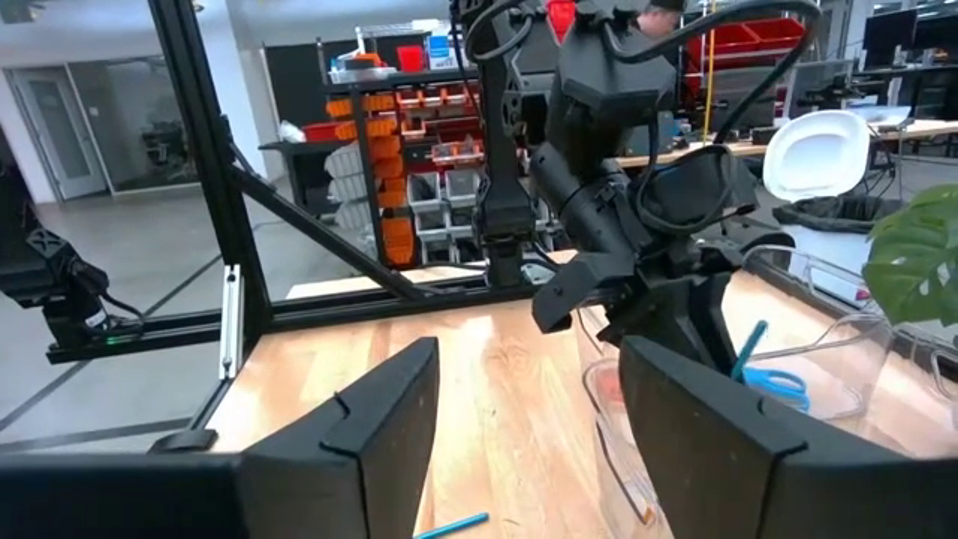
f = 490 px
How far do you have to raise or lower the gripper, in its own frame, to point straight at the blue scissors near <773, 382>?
down: 20.5 centimetres
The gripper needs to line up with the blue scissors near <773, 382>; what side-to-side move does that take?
right: 26.7 centimetres
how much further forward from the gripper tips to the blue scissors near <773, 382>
29.8 centimetres
